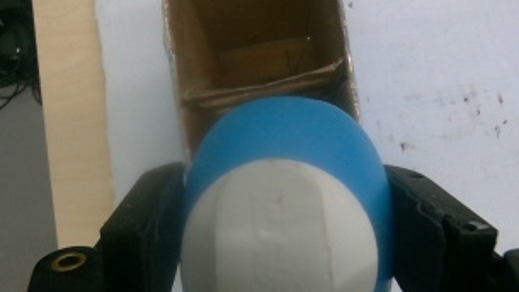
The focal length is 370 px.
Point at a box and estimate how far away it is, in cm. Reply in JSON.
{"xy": [257, 46], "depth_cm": 37.8}
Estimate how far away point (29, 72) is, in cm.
101.4
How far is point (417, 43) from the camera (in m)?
0.368
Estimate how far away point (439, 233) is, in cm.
7.2
